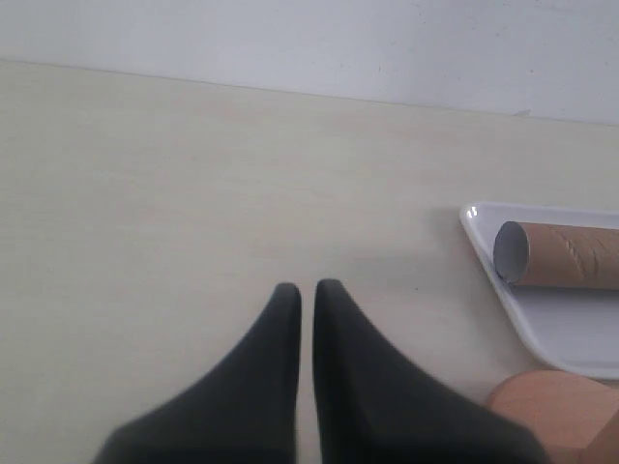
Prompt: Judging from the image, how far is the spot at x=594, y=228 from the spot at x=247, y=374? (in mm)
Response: 386

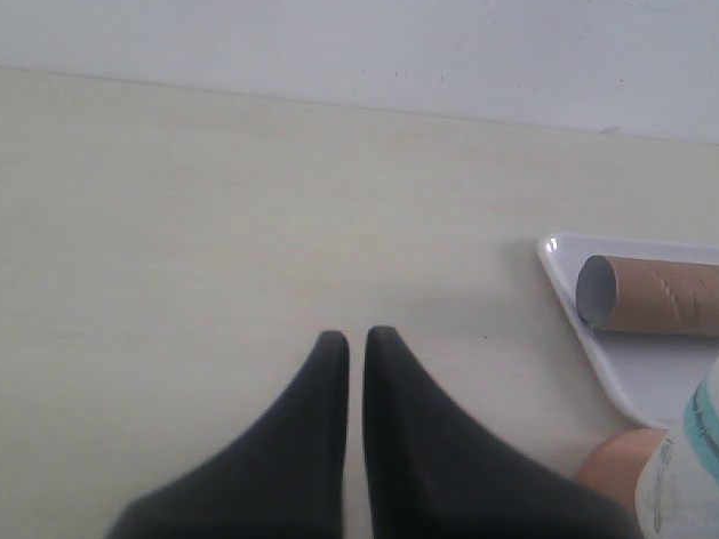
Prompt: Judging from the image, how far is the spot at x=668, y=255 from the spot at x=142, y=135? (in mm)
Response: 485

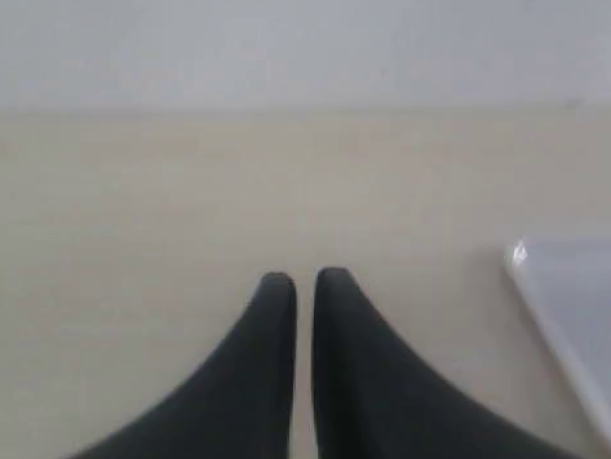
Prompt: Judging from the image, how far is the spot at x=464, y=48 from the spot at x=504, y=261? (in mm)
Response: 278

